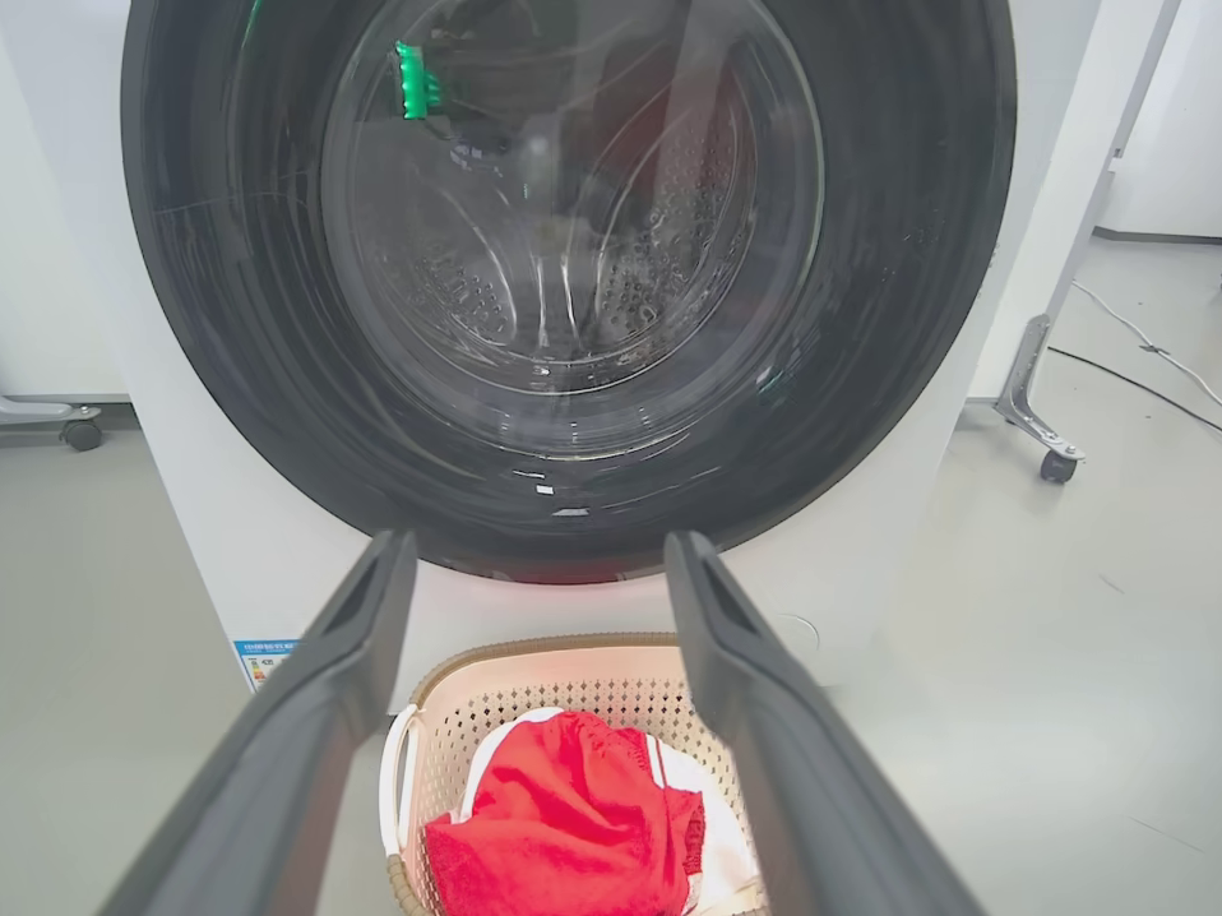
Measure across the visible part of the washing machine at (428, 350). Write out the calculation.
True span ~ 57.2 cm
Opposite edges: (115, 350), (977, 350)
Apparent span = 977 - 115 = 862 px
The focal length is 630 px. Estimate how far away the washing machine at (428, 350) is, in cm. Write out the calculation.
Depth = focal length * true span / apparent span = 630 * 57.2 / 862 = 41.8 cm
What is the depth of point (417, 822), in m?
0.435
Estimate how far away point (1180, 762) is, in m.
0.584
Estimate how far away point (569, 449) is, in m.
0.459
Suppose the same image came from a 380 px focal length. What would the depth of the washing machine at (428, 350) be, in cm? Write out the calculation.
Depth = focal length * true span / apparent span = 380 * 57.2 / 862 = 25.2 cm
